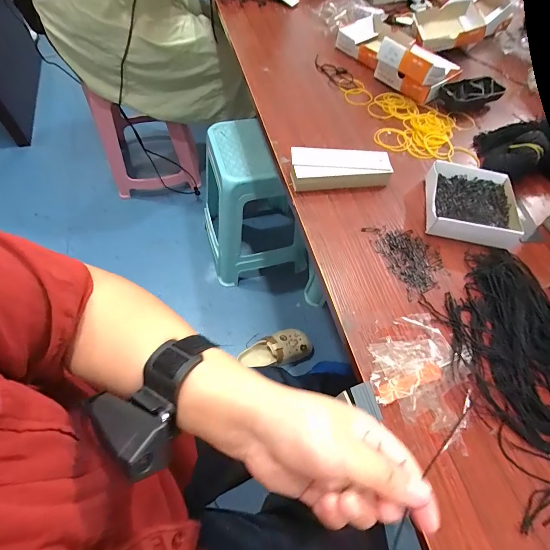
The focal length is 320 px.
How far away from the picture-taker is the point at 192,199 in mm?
1340

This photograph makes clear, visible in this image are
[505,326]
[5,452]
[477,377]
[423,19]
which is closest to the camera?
[5,452]

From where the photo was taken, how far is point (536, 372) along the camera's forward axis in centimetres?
29.6

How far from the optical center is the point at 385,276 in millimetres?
347

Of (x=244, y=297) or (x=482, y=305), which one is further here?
(x=244, y=297)

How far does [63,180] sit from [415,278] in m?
1.549

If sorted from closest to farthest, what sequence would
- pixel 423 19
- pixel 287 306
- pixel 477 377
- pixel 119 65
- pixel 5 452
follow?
pixel 5 452 < pixel 477 377 < pixel 423 19 < pixel 119 65 < pixel 287 306

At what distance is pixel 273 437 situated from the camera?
0.202 metres

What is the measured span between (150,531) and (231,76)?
3.754ft

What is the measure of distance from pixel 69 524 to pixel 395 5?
1.020 meters

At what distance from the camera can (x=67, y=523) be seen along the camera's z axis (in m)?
0.187

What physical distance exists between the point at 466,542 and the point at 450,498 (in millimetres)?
27

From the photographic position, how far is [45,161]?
4.619 ft

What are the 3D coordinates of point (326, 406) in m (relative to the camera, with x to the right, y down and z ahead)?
(0.035, 0.089, 0.215)

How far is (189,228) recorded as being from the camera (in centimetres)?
138.8

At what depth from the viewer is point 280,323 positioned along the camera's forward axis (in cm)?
125.0

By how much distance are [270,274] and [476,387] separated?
92.0cm

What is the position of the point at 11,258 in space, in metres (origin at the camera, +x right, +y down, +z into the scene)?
(-0.180, -0.011, 0.216)

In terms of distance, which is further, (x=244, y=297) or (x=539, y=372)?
(x=244, y=297)

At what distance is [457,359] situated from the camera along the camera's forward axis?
29.8cm

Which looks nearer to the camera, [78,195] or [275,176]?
[275,176]

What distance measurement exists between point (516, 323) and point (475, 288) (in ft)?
0.161

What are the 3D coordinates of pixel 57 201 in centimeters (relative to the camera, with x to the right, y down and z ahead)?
(-96.8, -32.6, 141.1)
